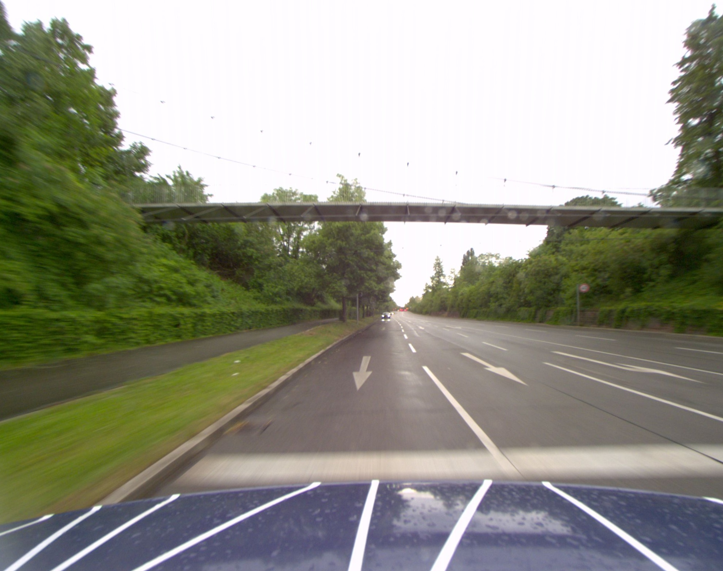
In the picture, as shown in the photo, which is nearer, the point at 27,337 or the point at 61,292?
the point at 27,337

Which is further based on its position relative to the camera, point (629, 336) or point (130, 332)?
point (629, 336)

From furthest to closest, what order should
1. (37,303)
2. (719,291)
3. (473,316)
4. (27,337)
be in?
(473,316) → (719,291) → (37,303) → (27,337)

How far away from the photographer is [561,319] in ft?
83.8

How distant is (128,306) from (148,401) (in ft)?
31.4

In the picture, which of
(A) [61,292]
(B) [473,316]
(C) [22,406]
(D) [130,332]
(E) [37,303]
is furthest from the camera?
(B) [473,316]

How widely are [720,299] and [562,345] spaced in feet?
27.9

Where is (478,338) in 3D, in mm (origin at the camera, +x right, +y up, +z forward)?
(6410, -2940, 17731)

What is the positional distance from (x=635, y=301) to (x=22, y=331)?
2754cm

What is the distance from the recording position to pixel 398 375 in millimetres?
8709

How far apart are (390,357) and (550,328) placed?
65.1 ft

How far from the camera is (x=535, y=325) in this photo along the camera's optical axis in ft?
94.3

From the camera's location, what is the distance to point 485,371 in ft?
28.5

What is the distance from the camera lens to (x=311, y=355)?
39.4 feet

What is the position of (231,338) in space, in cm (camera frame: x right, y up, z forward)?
(-592, -247, 1542)

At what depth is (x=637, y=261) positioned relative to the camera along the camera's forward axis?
21.1 meters

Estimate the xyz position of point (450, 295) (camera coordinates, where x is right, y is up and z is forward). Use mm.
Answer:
(19274, -2322, 70887)

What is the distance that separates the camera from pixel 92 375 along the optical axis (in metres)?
7.62

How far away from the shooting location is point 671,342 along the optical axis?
13.9 meters

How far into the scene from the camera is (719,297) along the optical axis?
1518 centimetres

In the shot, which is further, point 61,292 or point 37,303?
point 61,292

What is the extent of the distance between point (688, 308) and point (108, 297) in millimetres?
24291

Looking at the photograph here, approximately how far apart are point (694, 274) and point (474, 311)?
31.1 m
